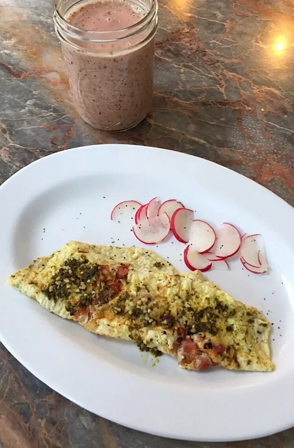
Question: Figure out the length of the sliced radish at (153,229).
Answer: 2.9 centimetres

Question: Now find how far the omelette at (149,306) is from the sliced radish at (153,229).
Answer: 7.1 centimetres

Question: How much distance separates the camera from the sliced radish at (153,229)?
Answer: 47.8 centimetres

